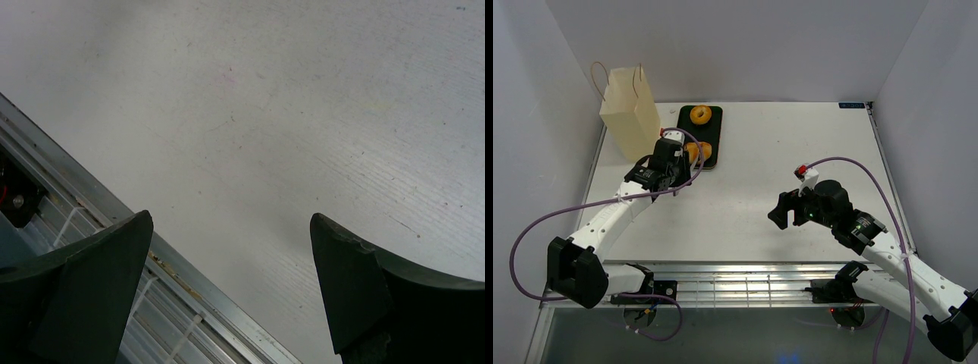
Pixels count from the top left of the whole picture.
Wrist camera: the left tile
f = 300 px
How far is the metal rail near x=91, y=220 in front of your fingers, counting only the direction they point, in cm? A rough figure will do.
12cm
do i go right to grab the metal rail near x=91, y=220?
No
